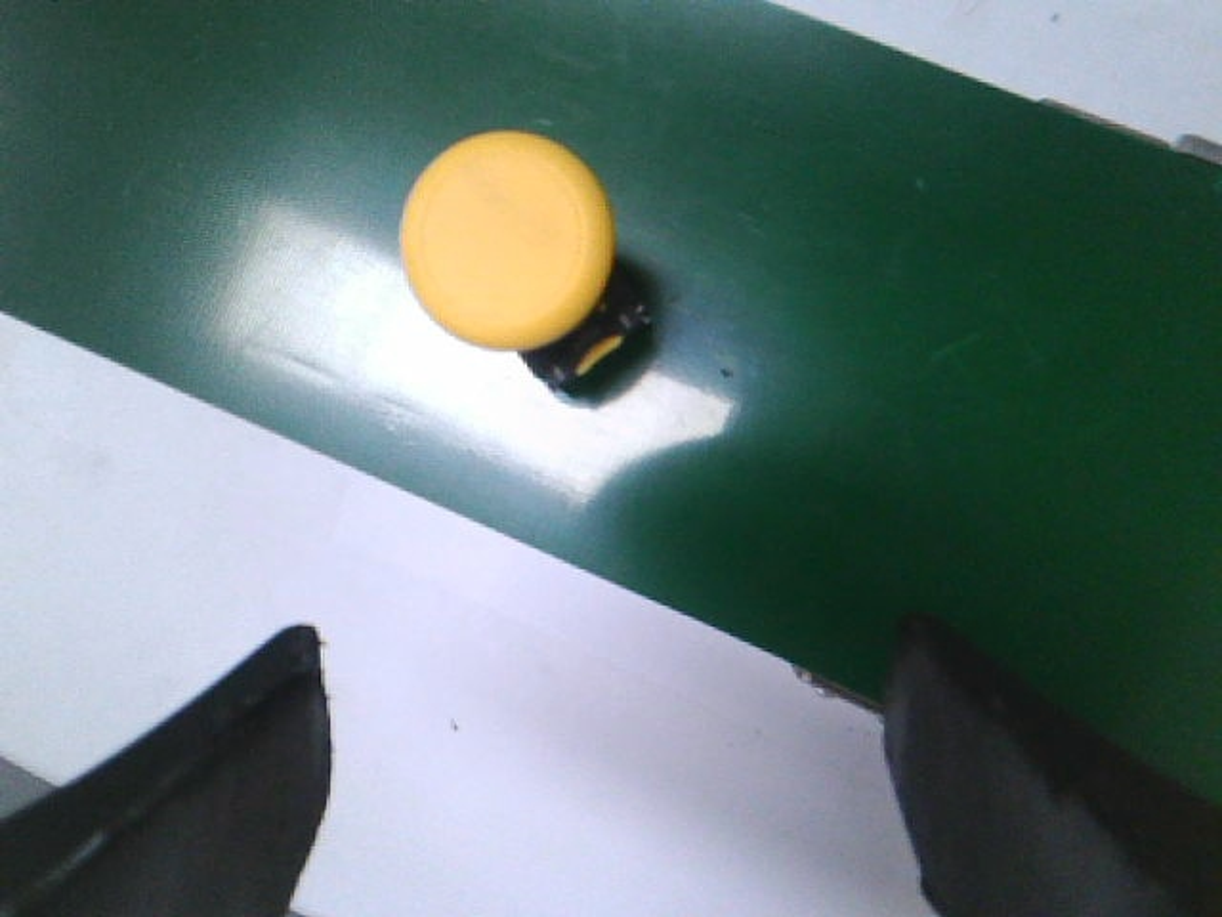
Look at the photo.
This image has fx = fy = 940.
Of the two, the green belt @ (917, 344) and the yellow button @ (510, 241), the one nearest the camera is the yellow button.
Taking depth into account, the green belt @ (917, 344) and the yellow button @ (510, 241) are 115 mm apart.
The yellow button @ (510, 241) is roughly 38 mm across.
